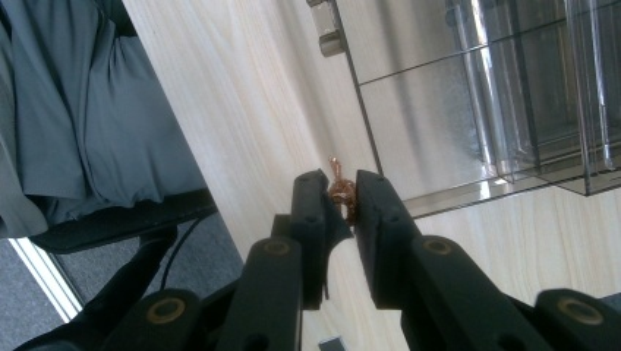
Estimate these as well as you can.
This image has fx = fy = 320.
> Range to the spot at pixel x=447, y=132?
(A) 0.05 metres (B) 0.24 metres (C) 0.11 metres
(B) 0.24 metres
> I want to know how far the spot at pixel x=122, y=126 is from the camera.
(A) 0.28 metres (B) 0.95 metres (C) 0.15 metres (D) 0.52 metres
(A) 0.28 metres
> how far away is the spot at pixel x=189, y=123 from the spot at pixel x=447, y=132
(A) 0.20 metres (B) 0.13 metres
(A) 0.20 metres
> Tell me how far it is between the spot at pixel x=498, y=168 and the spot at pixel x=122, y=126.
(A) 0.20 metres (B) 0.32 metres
(B) 0.32 metres
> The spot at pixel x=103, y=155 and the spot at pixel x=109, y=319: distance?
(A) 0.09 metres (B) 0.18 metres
(B) 0.18 metres
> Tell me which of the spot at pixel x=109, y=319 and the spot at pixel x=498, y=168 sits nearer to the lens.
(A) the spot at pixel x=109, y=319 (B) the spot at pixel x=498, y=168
(B) the spot at pixel x=498, y=168
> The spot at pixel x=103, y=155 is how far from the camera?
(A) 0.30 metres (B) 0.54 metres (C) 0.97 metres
(A) 0.30 metres
